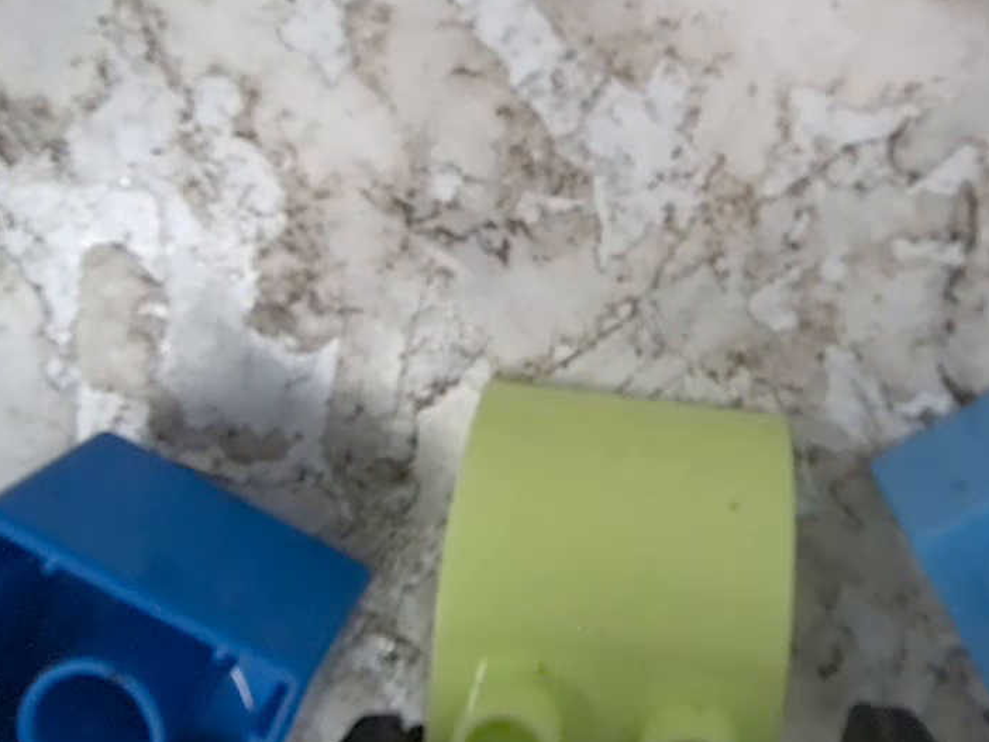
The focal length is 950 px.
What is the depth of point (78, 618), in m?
0.093
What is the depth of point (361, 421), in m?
0.102
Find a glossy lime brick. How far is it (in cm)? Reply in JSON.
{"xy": [623, 510], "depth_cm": 8.7}
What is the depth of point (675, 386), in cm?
10.0
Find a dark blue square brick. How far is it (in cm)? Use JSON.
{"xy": [135, 621], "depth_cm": 8.9}
